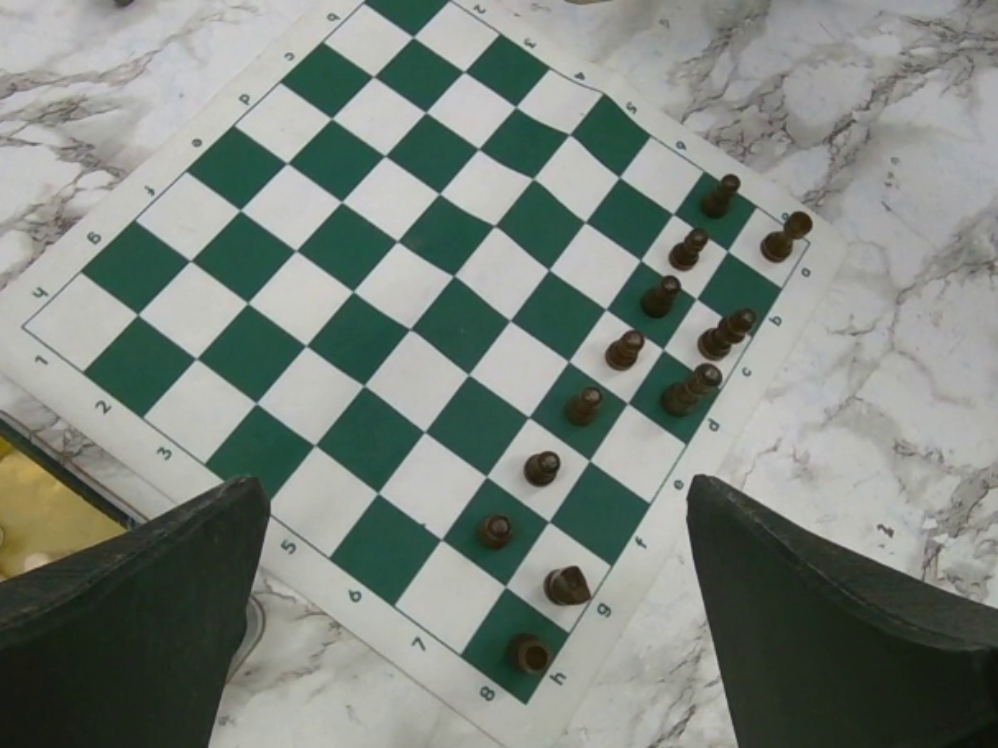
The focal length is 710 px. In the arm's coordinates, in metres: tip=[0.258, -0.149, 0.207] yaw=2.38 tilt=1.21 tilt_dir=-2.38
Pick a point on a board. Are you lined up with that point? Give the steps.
Board: pixel (325, 312)
Spot straight below the gripper: (440, 580)
Offset right in the picture ≈ -0.061 m
Offset up in the picture ≈ 0.130 m
Picture right, in the arm's axes = (cos(yaw), sin(yaw)) = (cos(2.38), sin(2.38)) = (-0.724, 0.690)
Picture up, in the arm's axes = (-sin(yaw), cos(yaw)) = (-0.690, -0.724)
Move = offset right × picture right + offset up × picture up = -0.061 × (-0.724, 0.690) + 0.130 × (-0.690, -0.724) = (-0.046, -0.136) m
Goal = tip + move = (0.258, -0.149) + (-0.046, -0.136) = (0.212, -0.285) m
Distance to move = √((-0.046)² + (-0.136)²) = 0.144 m
Lined up (within 0.02 m)? 0.144 ≥ 0.02, so no
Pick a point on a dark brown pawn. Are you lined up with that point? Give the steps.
Dark brown pawn: pixel (621, 353)
Spot straight below the gripper: (440, 580)
Offset right in the picture ≈ 0.087 m
Offset up in the picture ≈ 0.110 m
Picture right, in the arm's axes = (cos(yaw), sin(yaw)) = (cos(2.38), sin(2.38)) = (-0.724, 0.690)
Picture up, in the arm's axes = (-sin(yaw), cos(yaw)) = (-0.690, -0.724)
Move = offset right × picture right + offset up × picture up = 0.087 × (-0.724, 0.690) + 0.110 × (-0.690, -0.724) = (-0.139, -0.020) m
Goal = tip + move = (0.258, -0.149) + (-0.139, -0.020) = (0.119, -0.169) m
Distance to move = √((-0.139)² + (-0.020)²) = 0.140 m
Lined up (within 0.02 m)? 0.140 ≥ 0.02, so no
